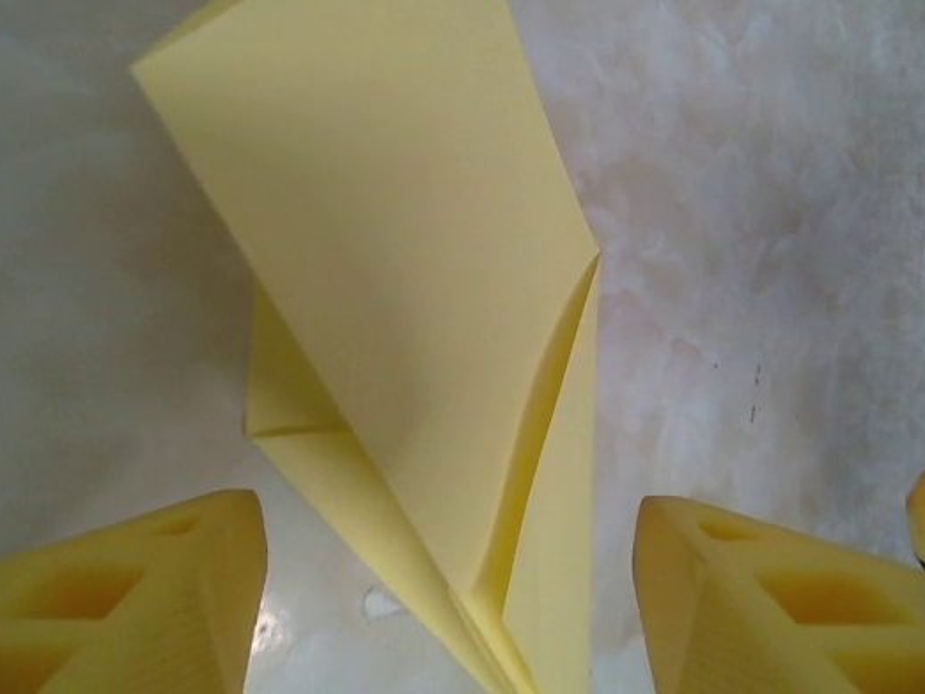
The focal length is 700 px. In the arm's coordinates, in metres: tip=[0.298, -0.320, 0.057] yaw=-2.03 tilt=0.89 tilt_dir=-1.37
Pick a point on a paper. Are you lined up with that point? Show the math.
Paper: pixel (351, 108)
Spot straight below the gripper: (287, 474)
Gap right in the image: about -0.007 m (measured parallel to the ground, though from here the point appears right of the landing spot)
Gap up in the image: about 0.058 m
Image right, in the arm's axes = (cos(yaw), sin(yaw)) = (cos(-2.03), sin(-2.03)) = (-0.443, -0.896)
Image up, in the arm's axes = (-sin(yaw), cos(yaw)) = (0.896, -0.443)
Move = gap right * image right + gap up * image up = -0.007 * (-0.443, -0.896) + 0.058 * (0.896, -0.443) = (0.055, -0.019) m
Goal = tip + move = (0.298, -0.320) + (0.055, -0.019) = (0.353, -0.339) m
Length of the move = sqrt(0.055^2 + (-0.019)^2) = 0.058 m
Lined up (within 0.02 m)? 0.058 >= 0.02, so no
